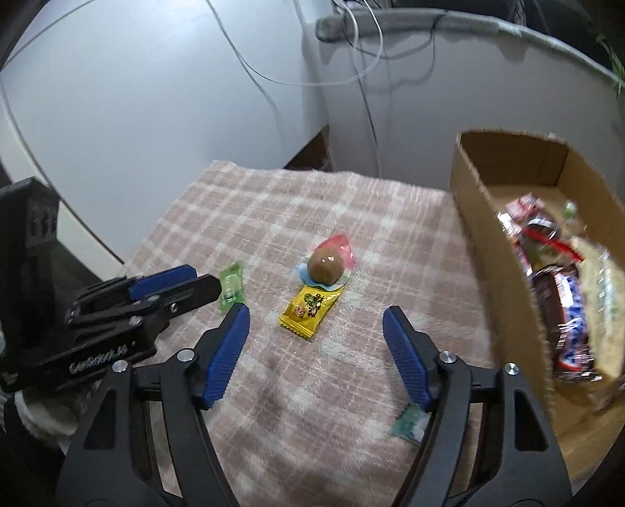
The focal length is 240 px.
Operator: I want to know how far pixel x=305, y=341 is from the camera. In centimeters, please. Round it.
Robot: Approximately 15 centimeters.
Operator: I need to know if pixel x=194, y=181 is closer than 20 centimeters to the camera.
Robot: no
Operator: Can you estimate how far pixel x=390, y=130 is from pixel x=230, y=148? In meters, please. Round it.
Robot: It comes to 0.41 meters.
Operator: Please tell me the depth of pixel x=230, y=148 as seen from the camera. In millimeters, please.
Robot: About 398 millimeters from the camera.
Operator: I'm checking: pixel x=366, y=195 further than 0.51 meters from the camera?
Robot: no
